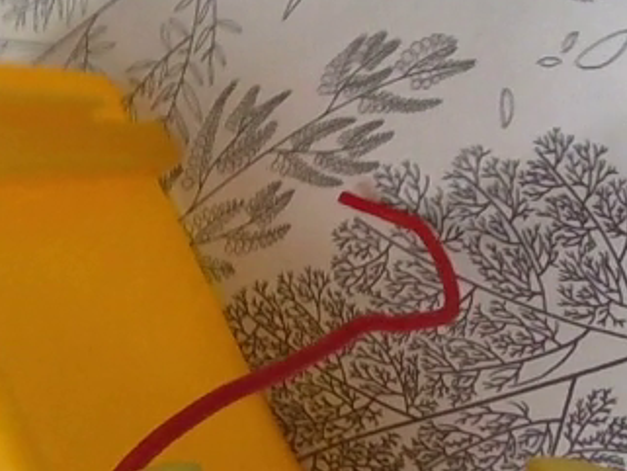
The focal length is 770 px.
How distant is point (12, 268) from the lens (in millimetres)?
127

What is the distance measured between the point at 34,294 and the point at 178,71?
73mm

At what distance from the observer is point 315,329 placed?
0.563 ft

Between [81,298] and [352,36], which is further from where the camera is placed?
[352,36]

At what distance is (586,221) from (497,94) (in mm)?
30

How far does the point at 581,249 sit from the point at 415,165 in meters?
0.037

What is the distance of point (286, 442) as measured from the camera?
0.176m

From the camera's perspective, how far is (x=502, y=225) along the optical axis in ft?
0.491

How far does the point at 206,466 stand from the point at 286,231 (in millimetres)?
53

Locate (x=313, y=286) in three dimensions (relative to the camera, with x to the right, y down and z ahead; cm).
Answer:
(0.0, 1.1, 17.1)

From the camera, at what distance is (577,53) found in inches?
5.49

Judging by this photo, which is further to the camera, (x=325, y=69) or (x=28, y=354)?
(x=325, y=69)

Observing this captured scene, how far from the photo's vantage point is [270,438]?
17.1 centimetres

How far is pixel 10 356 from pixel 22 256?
2.0 cm

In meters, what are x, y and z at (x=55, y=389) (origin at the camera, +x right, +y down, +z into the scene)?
(-0.040, 0.024, 0.122)

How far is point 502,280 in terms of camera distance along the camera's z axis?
15.1cm

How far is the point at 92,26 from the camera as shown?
0.191 meters

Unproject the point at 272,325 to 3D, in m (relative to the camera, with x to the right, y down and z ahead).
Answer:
(-0.009, 0.020, 0.177)

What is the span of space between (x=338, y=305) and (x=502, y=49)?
0.211 feet

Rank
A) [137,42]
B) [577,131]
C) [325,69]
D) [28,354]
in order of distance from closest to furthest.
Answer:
[28,354] → [577,131] → [325,69] → [137,42]

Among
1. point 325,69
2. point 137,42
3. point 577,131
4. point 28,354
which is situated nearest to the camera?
point 28,354

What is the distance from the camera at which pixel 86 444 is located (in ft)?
0.403
